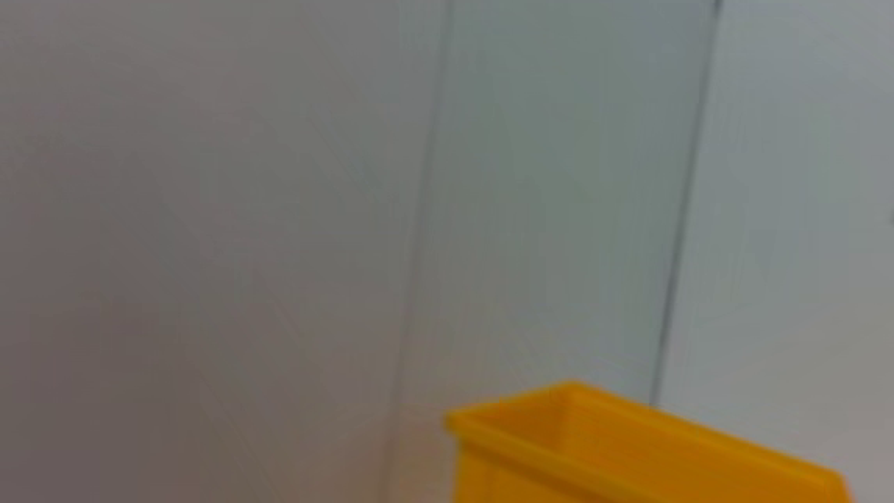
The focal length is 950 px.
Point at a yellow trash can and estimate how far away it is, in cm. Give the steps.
Location: (657, 477)
Endpoints: (456, 467), (824, 467)
Size in pixels = 824 − 456 = 368 px
Physical size ≈ 21.2 cm
Distance from the camera = focal length × physical size ÷ size in pixels = 950 × 21.2 ÷ 368 = 54.7 cm
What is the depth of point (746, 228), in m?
0.89
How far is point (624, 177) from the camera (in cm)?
80.3
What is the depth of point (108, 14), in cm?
39.5
